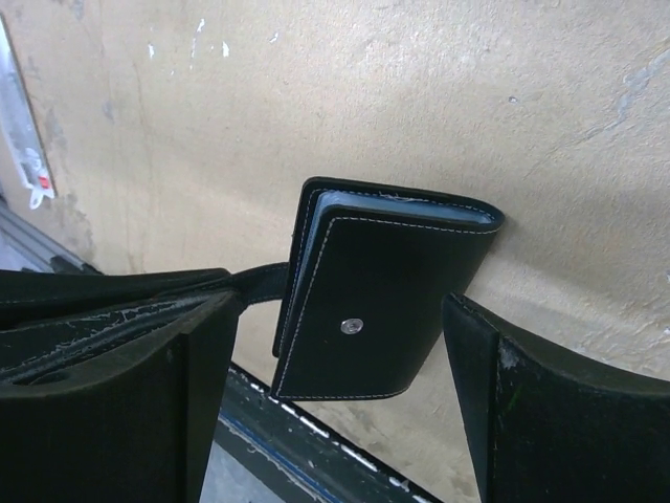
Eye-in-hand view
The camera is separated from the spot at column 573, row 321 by 6 inches.
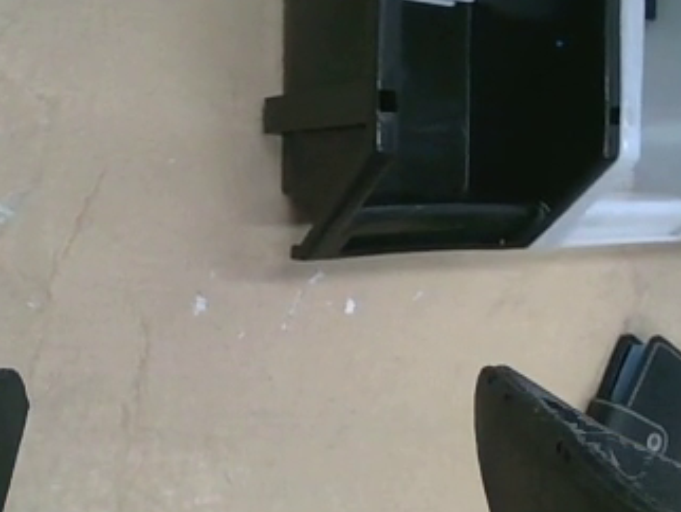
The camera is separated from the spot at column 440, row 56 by 15 inches.
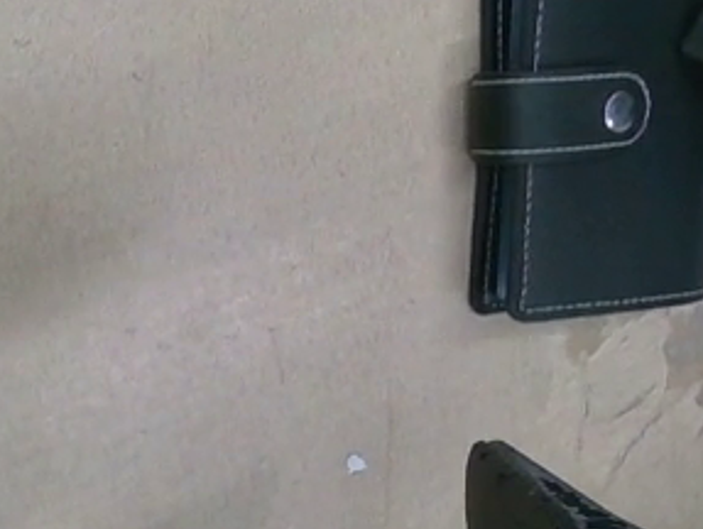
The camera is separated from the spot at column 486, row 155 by 10 inches.
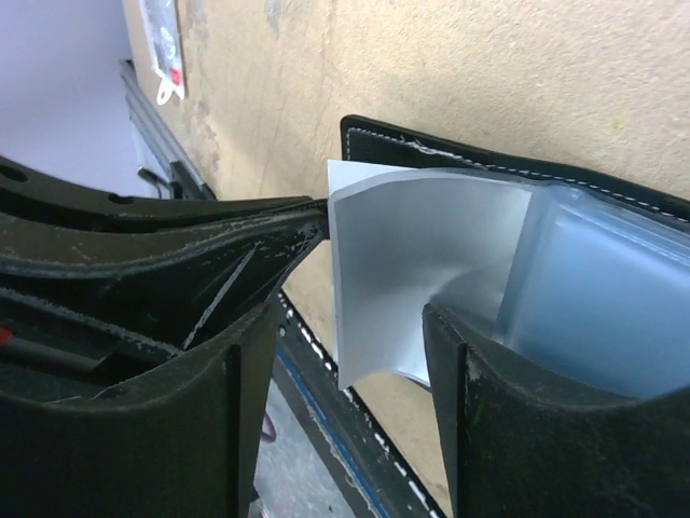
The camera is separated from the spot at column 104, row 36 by 19 inches.
